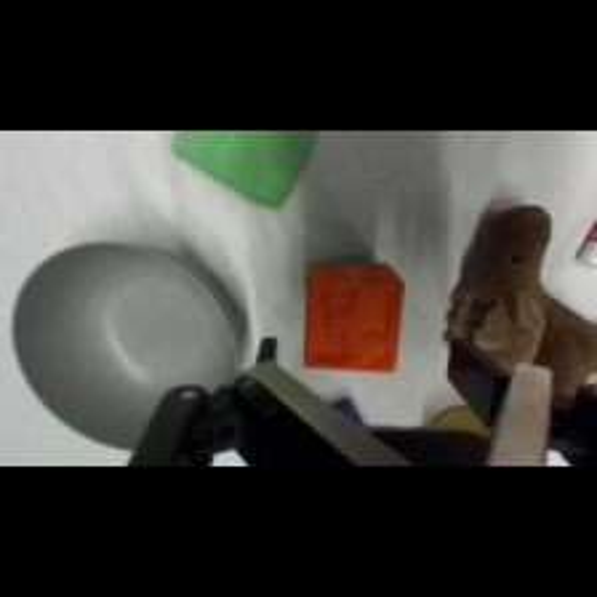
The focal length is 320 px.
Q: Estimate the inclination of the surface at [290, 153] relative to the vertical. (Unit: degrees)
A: approx. 46 degrees
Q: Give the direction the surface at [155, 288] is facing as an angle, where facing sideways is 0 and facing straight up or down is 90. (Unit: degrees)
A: approx. 87 degrees
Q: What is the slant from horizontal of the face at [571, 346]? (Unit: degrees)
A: approx. 19 degrees
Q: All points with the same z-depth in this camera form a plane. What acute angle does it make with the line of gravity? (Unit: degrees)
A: approx. 73 degrees
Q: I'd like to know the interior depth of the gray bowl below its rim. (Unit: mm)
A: approx. 59 mm
